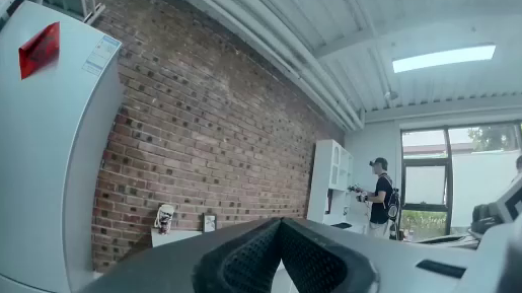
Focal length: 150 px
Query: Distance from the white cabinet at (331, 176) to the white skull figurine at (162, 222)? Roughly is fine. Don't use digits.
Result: seventy-one inches
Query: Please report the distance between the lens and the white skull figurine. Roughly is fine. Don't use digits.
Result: twenty-nine inches
